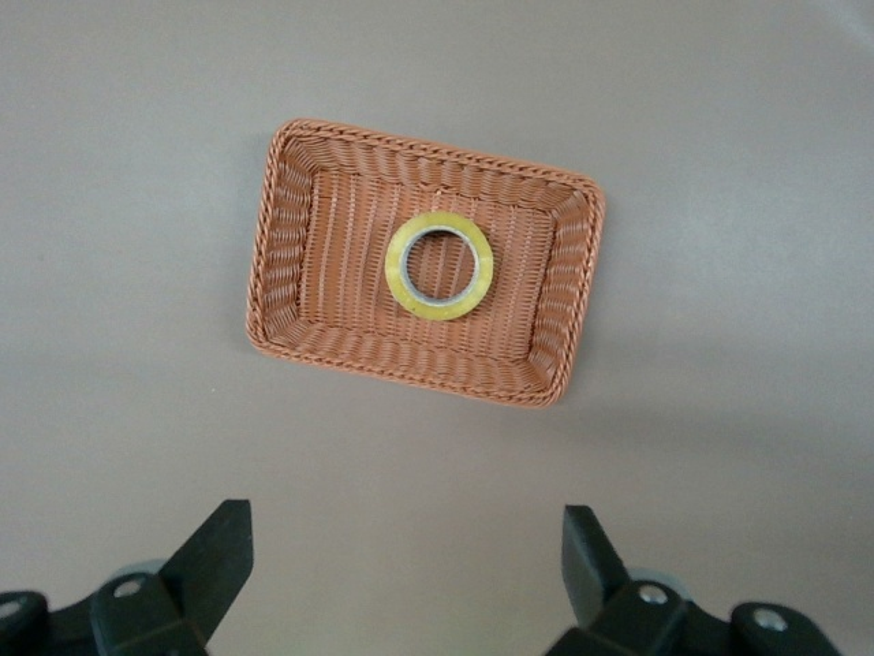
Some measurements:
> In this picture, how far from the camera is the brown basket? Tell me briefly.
Around 23.1 inches.
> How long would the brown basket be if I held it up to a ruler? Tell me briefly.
Around 13.5 inches, longest side.
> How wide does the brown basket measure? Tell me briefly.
It measures about 9.6 inches.
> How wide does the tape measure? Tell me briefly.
Maybe 4.3 inches.
